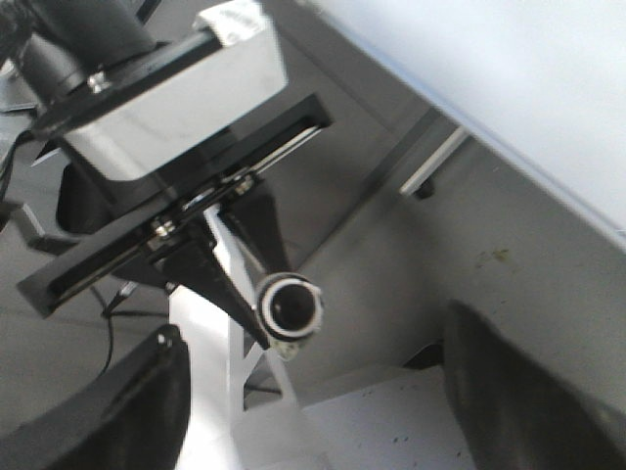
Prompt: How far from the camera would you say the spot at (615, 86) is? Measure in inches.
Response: Somewhere near 12.1 inches.

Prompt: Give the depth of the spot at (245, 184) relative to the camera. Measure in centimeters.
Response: Its depth is about 21.6 centimeters.

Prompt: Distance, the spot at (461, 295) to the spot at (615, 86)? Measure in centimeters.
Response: Estimated: 82.5 centimeters.

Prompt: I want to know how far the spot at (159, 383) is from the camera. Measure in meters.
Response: Around 0.094 meters.

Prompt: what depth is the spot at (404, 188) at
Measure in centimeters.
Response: 118.3 centimeters, roughly.

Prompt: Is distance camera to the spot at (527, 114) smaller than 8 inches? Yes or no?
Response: No

